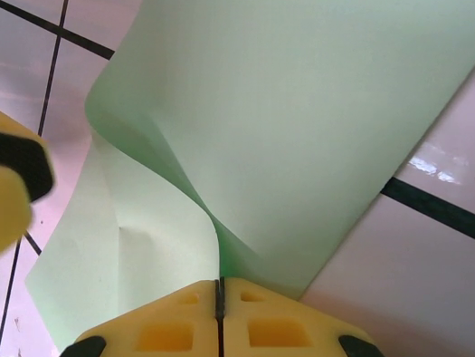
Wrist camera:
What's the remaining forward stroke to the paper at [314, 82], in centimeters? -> roughly 1.3 centimeters
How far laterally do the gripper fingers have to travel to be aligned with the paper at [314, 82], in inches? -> 0.8 inches to the right
